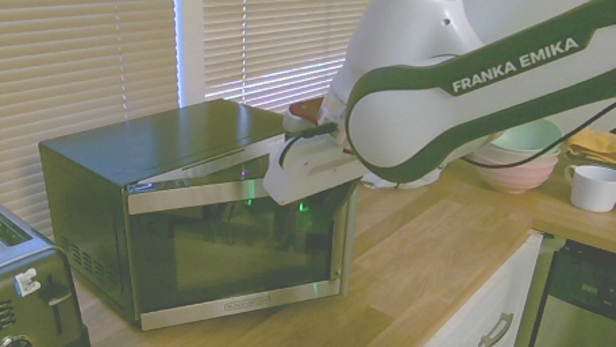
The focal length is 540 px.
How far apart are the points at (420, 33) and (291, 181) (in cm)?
19.4
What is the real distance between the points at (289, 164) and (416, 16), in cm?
18.9
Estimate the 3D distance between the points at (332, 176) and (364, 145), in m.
0.18
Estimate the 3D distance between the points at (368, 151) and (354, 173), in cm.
20.8
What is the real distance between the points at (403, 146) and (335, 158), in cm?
17.6
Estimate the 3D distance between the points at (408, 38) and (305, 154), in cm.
15.1
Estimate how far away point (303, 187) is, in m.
0.61
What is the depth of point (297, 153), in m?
0.57
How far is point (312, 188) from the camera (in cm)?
62.2
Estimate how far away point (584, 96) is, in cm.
35.0
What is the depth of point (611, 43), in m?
0.33
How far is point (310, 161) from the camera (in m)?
0.57
